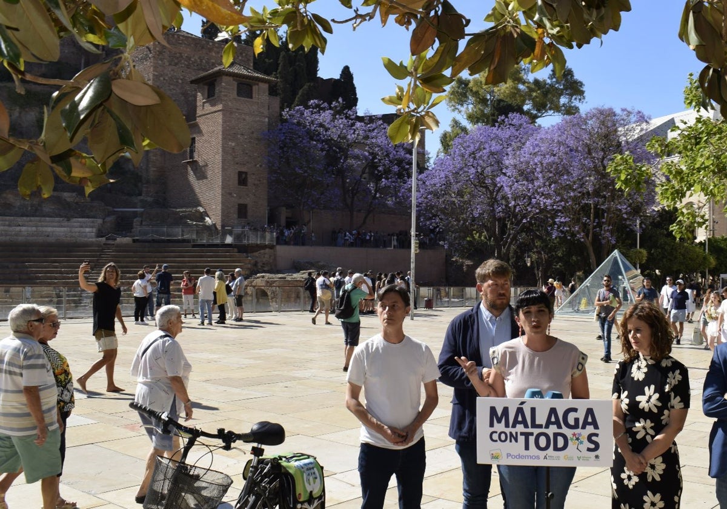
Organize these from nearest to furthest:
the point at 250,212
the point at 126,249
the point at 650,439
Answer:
the point at 650,439 < the point at 126,249 < the point at 250,212

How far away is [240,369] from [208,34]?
53.5m

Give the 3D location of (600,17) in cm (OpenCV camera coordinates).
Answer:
(103, -103, 331)

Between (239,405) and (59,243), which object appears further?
(59,243)

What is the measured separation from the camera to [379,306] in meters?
4.83

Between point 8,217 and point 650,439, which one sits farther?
point 8,217

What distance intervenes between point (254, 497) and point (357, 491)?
246cm

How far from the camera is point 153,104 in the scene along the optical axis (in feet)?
5.79

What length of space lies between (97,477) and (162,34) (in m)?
5.80

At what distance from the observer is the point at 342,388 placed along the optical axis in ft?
37.8

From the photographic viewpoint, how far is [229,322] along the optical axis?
77.7 feet

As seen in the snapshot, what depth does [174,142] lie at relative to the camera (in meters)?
1.82

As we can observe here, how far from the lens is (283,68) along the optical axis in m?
56.7

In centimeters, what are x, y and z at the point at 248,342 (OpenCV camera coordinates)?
(-272, 207, 1809)

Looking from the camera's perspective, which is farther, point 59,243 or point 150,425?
point 59,243

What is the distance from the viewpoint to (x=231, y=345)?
17297 mm

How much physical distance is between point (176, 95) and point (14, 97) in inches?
452

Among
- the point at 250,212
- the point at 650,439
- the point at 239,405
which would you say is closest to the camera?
the point at 650,439

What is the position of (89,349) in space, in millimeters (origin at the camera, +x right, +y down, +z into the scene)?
(-5679, 1969, 15875)

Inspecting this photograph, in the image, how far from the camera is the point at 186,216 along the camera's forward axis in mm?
49469

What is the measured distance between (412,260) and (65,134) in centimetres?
2598

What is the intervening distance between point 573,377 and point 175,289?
3038cm

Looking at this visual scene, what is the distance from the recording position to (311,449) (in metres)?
7.74
